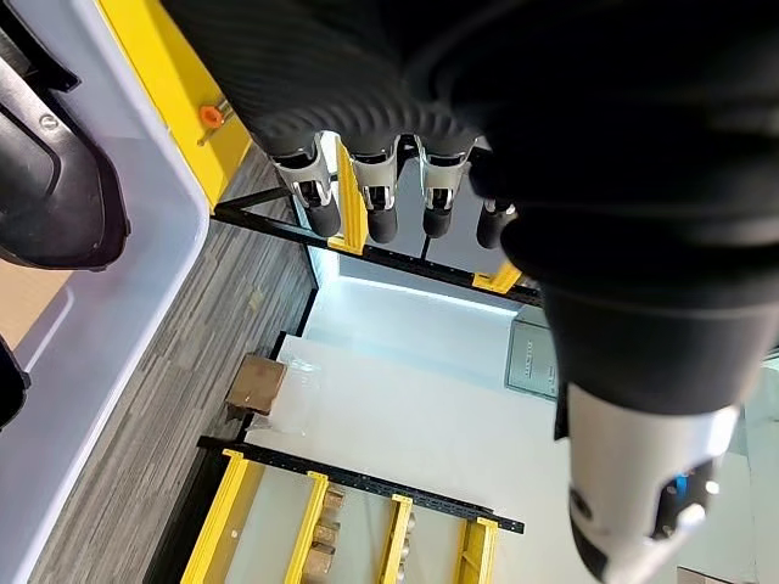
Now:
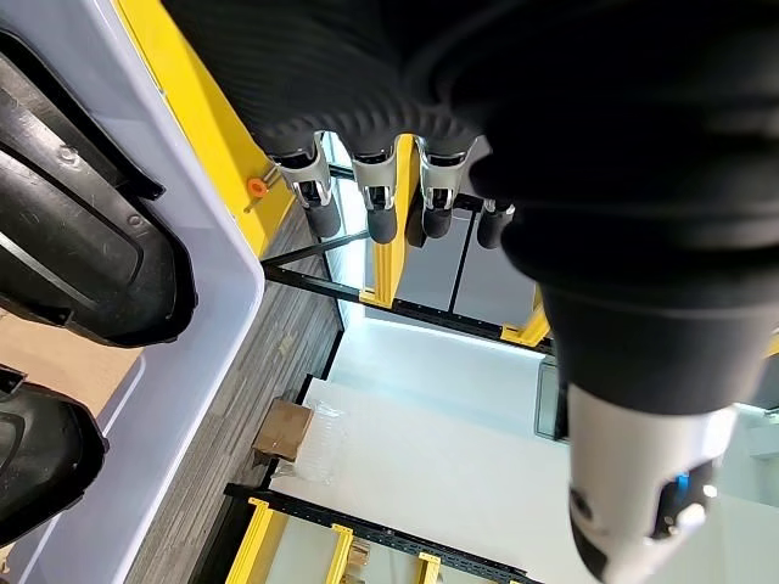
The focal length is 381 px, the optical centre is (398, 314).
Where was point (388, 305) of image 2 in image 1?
[359, 252]
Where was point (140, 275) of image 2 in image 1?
[58, 190]
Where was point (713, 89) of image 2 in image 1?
on the gripper
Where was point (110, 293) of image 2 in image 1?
[22, 205]
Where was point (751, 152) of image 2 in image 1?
on the gripper
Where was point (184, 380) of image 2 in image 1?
[122, 309]
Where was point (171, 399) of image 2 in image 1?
[107, 329]
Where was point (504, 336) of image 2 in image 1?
[475, 283]
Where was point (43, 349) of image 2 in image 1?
out of view
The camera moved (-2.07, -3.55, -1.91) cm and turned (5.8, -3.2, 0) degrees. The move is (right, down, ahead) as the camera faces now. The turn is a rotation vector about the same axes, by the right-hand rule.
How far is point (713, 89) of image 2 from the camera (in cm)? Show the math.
Same point in image 1: it moves with the camera, so can't triangulate
Depth by eye ≈ 4.2 cm
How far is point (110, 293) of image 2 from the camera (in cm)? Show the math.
Same point in image 1: (22, 205)
Lens distortion: small
Without the rotation = (22, 205) rotated by (-5.8, 3.2, 0) degrees = (69, 250)
Shift in y = 250 - 293 = -43 px
Pixels from centre = 250 - 314 = -64 px
Depth = (focal length · move down - pixels from centre · move ahead) / shift = (381 · (-3.55) - (-64) · (-1.91)) / (-43) = (-1352.55 - 122.24) / (-43) = -1474.79 / (-43) = 34.3 cm
